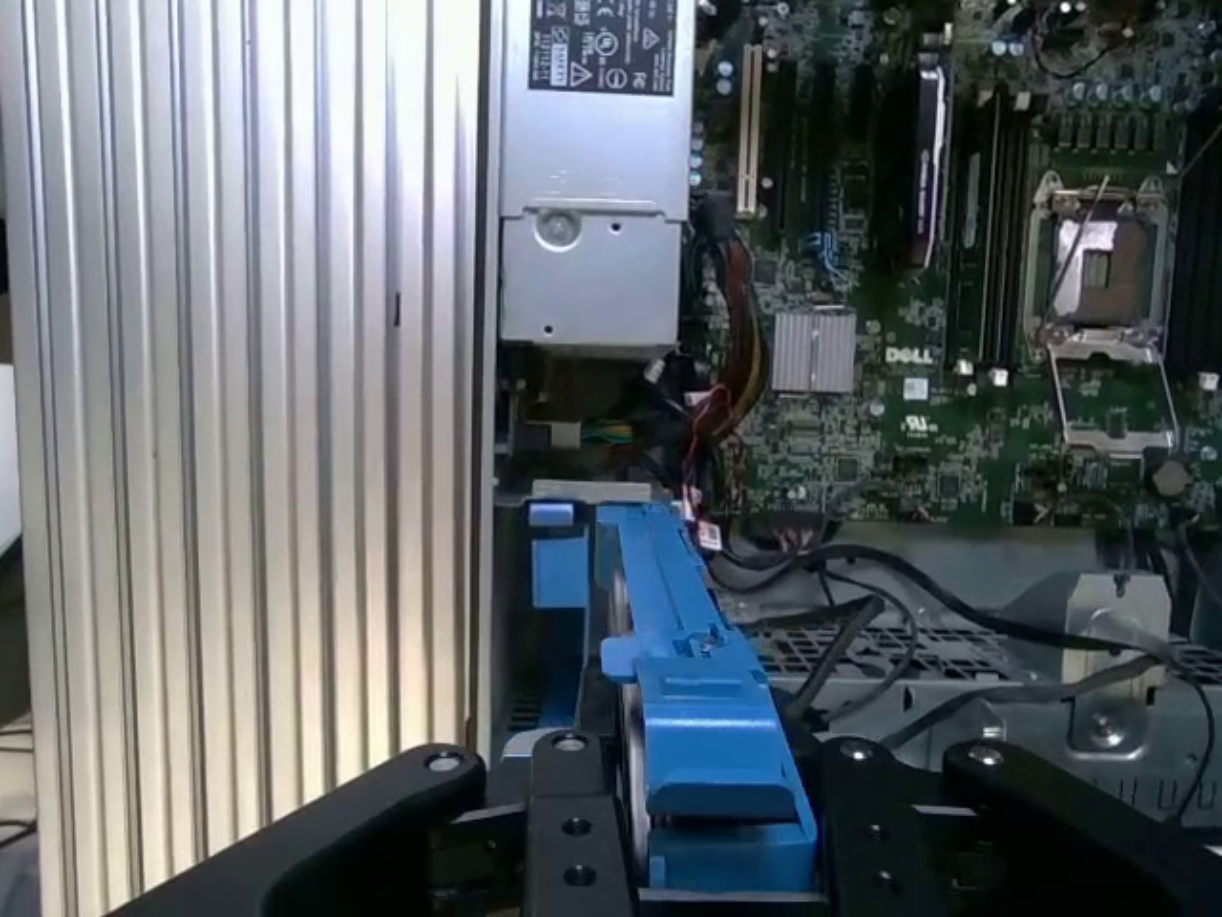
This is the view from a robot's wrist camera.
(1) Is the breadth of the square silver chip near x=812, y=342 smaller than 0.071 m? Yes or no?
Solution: yes
